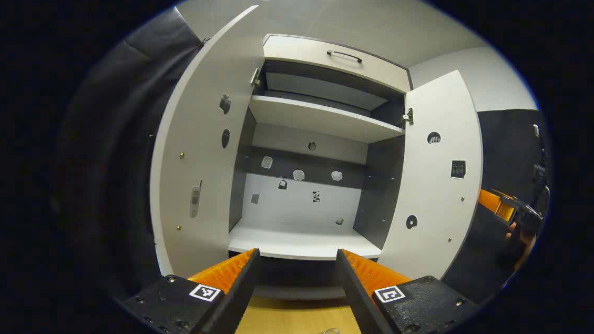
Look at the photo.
Operator: Need to know the nearer one: the spot at pixel column 174, row 213 or the spot at pixel column 393, row 253.
Robot: The spot at pixel column 174, row 213.
Operator: Need to know the nearer one: the spot at pixel column 290, row 87 or the spot at pixel column 415, row 239.
Robot: The spot at pixel column 415, row 239.
Operator: Need to know the nearer one: the spot at pixel column 368, row 274 or the spot at pixel column 366, row 151.
Robot: The spot at pixel column 368, row 274.
